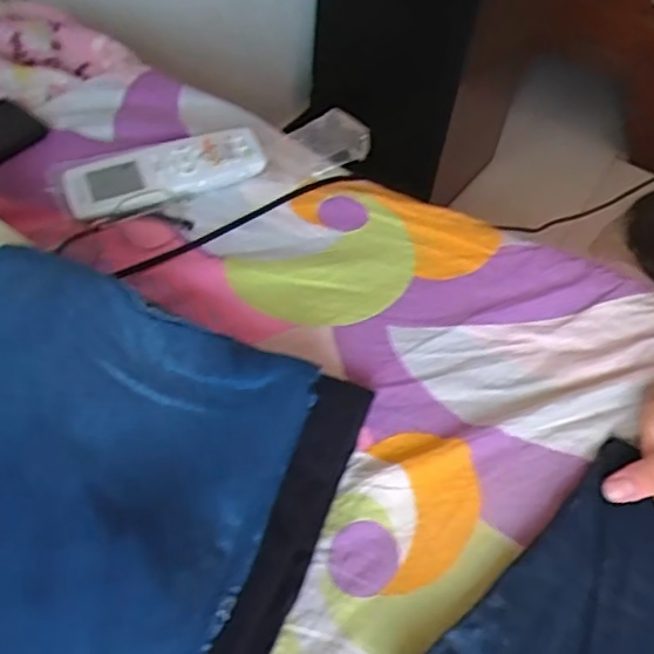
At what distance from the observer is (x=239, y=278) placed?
0.49m

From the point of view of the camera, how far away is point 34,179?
53.0cm

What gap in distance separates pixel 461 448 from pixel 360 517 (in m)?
0.08

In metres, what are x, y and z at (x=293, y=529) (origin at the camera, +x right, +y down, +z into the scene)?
(-0.019, 0.116, 0.377)

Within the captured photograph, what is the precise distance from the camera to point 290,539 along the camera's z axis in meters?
0.38

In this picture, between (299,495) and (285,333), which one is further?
(285,333)

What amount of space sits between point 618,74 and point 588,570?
1358 mm

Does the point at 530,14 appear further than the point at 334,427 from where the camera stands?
Yes

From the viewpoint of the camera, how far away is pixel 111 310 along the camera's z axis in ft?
1.35

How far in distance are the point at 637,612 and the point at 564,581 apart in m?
0.04

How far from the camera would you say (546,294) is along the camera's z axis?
0.49 m

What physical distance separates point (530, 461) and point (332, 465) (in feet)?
0.43

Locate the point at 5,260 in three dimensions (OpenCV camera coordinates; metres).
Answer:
(-0.191, -0.039, 0.392)

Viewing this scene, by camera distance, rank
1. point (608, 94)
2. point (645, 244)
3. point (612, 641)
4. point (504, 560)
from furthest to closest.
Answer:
point (608, 94) > point (645, 244) > point (504, 560) > point (612, 641)

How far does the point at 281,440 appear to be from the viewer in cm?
39.5

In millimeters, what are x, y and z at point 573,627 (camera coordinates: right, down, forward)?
(134, 164, 360)

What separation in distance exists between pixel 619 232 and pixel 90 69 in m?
1.02

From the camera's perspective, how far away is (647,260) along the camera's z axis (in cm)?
128.3

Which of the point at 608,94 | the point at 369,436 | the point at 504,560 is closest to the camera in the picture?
the point at 504,560

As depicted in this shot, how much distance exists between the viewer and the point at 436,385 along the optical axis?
1.483 ft

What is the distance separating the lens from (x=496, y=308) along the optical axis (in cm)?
49.0

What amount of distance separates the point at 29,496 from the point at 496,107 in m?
1.29

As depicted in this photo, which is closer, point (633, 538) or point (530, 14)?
point (633, 538)
